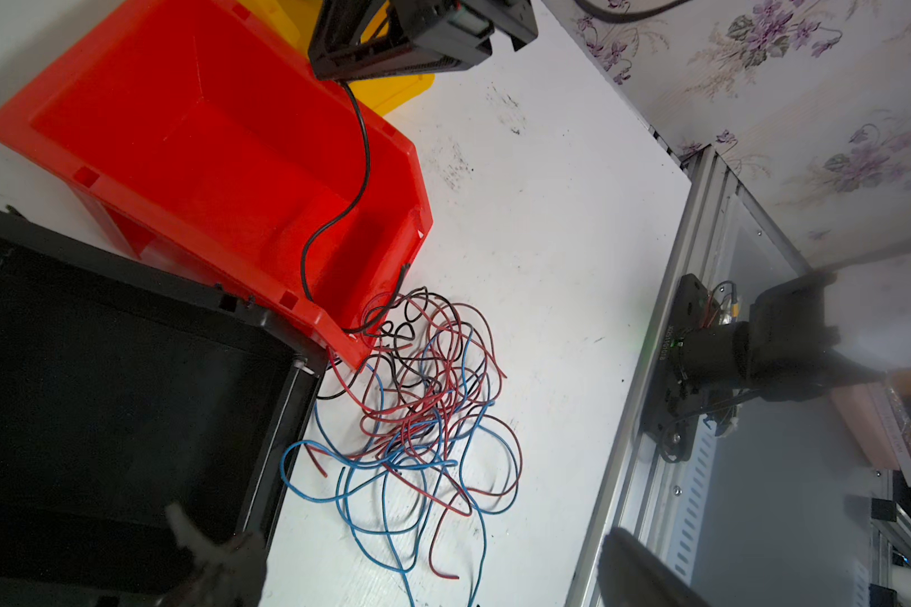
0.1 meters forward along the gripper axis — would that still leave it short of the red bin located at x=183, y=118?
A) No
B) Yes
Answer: B
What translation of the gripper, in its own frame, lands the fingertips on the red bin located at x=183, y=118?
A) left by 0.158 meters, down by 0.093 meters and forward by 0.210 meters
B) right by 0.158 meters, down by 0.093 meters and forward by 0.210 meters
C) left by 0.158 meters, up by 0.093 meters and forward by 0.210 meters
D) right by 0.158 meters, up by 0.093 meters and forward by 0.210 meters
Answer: C
